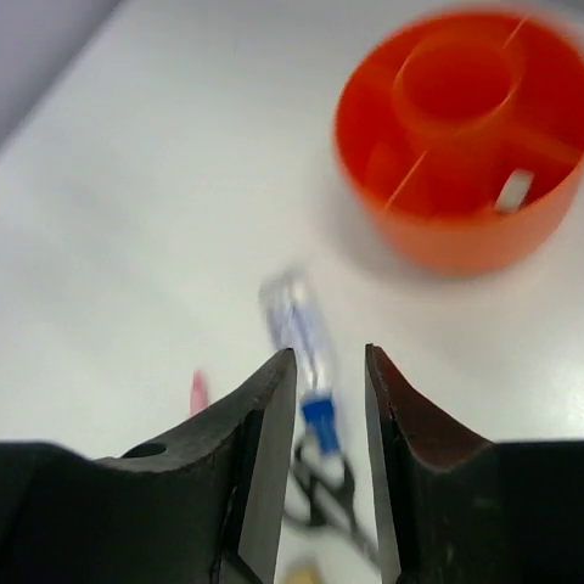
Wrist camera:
If I wanted my jaws lined up with the orange tub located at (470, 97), how far would I slide sideways, in centimetres? Count right as positive.
+7.7

Forward gap along the gripper's axis between gripper tips and the scissors, in centimetres?
0.5

What forward advance puts the fingertips level with the orange tub, in centimetres?
18.2

